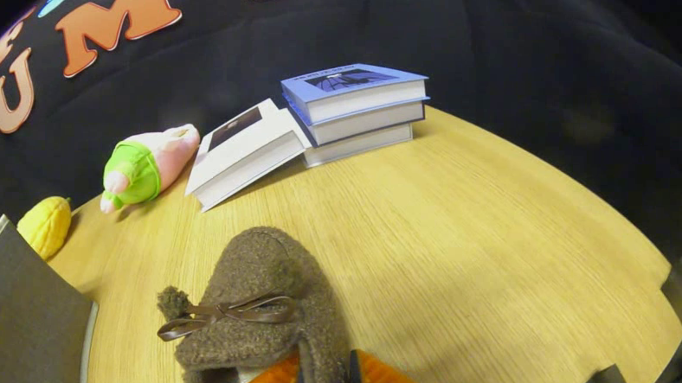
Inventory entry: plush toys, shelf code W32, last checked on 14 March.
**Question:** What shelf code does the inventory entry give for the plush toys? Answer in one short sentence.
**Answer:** The shelf code is W32.

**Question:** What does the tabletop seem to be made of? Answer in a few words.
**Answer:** Light-coloured wood

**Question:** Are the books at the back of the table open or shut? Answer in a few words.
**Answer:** They are shut

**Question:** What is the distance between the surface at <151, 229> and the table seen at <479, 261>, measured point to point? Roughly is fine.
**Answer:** 398 millimetres

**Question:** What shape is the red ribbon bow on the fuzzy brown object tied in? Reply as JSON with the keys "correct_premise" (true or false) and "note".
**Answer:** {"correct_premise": false, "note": "The ribbon on the fuzzy object is brown, not red."}

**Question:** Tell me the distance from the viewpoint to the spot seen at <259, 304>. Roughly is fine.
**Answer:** 121 millimetres

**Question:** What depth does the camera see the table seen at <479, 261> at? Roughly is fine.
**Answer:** 187 millimetres

